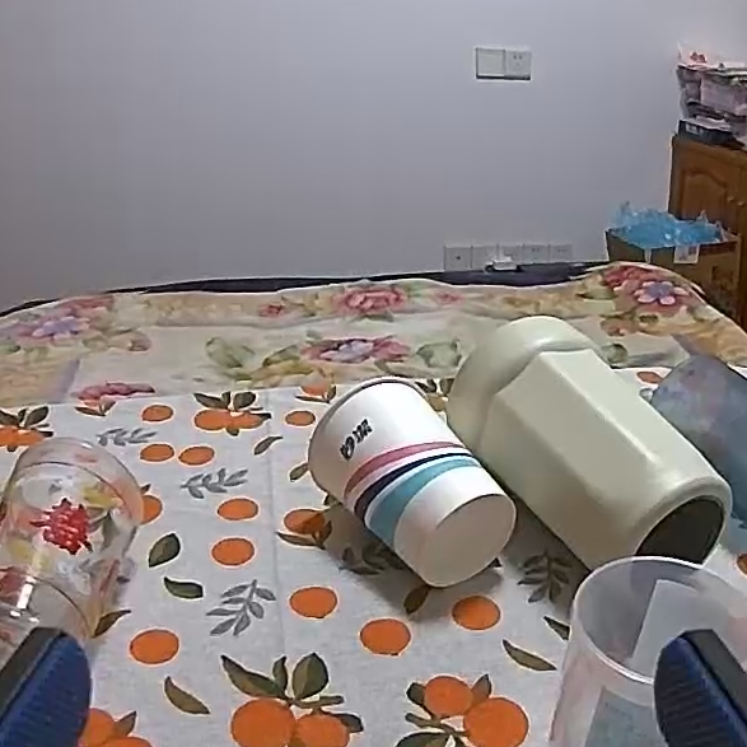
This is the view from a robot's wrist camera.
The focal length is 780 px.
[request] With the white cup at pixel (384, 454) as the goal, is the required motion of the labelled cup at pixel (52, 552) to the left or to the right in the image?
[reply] Right.
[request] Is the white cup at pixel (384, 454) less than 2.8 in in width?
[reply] Yes.
